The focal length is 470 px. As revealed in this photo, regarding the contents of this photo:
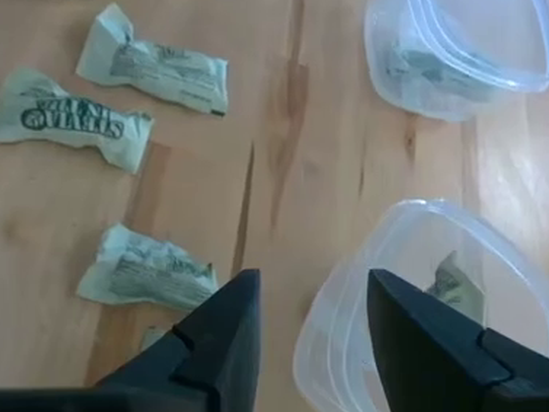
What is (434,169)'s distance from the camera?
247 millimetres

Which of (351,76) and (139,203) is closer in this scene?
(139,203)

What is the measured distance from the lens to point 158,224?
0.18 m

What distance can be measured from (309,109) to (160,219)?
90 mm

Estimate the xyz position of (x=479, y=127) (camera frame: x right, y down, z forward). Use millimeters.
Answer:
(119, -45, 273)

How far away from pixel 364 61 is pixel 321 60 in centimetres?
2.8

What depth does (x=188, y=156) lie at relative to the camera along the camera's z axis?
0.19m

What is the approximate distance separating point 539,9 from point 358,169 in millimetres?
125

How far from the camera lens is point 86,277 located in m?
0.16

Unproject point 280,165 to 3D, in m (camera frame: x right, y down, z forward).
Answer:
(0.003, -0.018, 0.207)

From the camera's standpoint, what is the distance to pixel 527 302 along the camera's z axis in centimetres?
17.0

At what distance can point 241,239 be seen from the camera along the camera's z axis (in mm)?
189

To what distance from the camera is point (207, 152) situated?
195mm

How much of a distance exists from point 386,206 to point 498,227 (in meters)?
0.07

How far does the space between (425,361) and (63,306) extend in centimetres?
12.2

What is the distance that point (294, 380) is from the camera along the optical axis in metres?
0.18

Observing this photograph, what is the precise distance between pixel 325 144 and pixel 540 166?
152 mm

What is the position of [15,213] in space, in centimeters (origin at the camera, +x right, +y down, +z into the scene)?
(-8.6, 0.2, 15.8)

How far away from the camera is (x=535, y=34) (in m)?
0.23

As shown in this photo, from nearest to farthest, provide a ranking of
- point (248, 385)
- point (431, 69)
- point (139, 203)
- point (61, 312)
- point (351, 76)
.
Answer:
1. point (248, 385)
2. point (61, 312)
3. point (139, 203)
4. point (431, 69)
5. point (351, 76)

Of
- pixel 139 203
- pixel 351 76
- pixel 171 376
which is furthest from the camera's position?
pixel 351 76

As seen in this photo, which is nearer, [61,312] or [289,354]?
[61,312]
